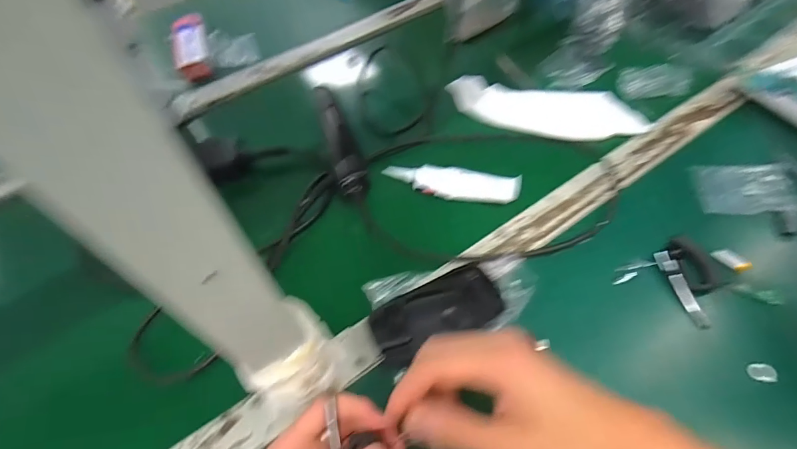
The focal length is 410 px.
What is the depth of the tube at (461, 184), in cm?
45.5
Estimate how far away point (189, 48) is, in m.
0.62
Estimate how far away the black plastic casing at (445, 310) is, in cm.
35.8
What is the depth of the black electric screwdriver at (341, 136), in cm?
48.0
